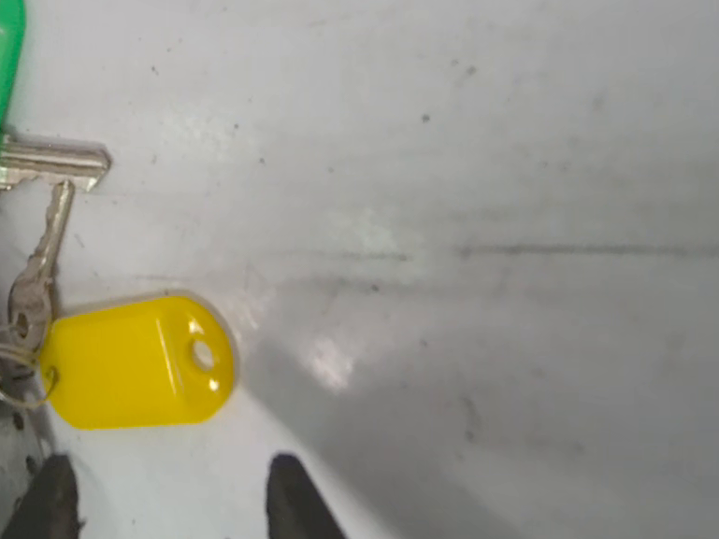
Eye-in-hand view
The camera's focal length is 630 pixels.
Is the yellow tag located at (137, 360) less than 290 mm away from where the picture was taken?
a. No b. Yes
b

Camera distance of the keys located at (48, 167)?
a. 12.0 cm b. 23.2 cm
a

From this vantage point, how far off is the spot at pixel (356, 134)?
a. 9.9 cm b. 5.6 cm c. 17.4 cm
a

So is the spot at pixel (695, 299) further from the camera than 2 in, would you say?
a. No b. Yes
b

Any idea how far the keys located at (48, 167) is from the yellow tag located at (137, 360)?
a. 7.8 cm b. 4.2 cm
b

